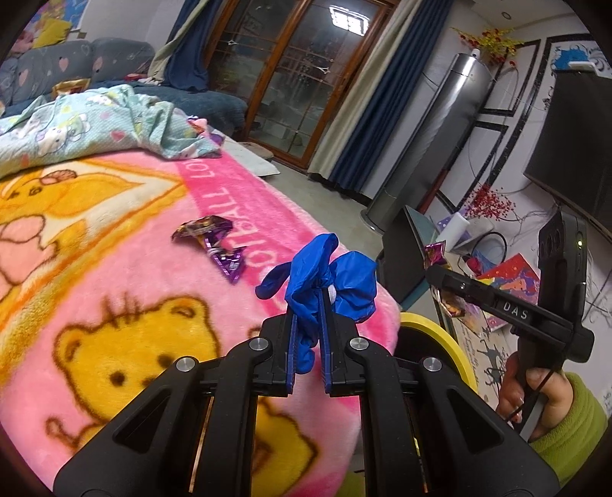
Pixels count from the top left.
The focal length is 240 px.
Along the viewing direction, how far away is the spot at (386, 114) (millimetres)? 1710 millimetres
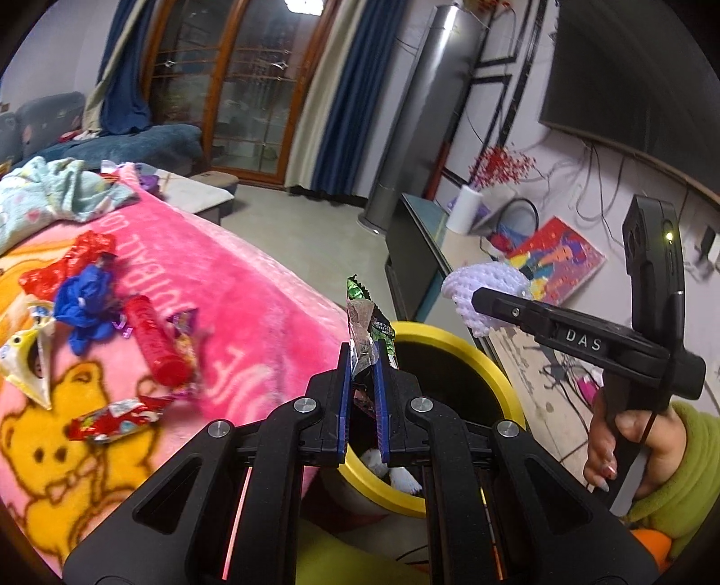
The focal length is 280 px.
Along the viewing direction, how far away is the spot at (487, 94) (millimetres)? 1274 millimetres
